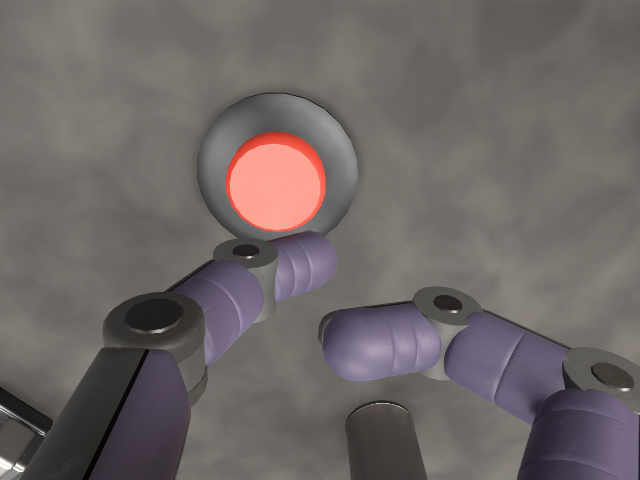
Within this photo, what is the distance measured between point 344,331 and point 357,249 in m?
0.19

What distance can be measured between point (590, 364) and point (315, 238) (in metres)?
0.07

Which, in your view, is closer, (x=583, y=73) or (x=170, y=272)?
(x=583, y=73)

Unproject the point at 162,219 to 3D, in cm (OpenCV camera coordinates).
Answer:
(-9.5, -1.2, 26.8)

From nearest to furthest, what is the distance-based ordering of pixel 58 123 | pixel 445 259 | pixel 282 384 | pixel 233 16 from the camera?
pixel 233 16
pixel 58 123
pixel 445 259
pixel 282 384

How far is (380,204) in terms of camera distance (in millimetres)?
266

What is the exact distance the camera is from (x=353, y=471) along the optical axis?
0.30 m

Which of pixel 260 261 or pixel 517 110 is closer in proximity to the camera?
pixel 260 261

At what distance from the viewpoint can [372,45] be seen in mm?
228

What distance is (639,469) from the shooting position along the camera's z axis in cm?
6.7

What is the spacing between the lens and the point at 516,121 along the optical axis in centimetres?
24.6

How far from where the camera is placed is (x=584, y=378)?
0.274ft

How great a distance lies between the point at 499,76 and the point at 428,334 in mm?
190

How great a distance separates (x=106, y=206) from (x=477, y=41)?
0.23m

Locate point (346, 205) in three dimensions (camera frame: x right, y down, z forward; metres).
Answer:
(0.016, -0.020, 0.259)

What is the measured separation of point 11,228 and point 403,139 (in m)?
0.24

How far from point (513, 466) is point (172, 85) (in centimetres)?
38.6

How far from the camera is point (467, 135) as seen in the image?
0.818 ft

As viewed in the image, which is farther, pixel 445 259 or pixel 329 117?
pixel 445 259

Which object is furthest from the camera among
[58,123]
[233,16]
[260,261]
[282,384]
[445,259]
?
[282,384]

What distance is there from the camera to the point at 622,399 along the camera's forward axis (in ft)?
0.26

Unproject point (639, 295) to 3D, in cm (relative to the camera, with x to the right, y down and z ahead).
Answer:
(21.5, 3.7, 29.8)

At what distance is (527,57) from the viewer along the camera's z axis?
0.23 meters
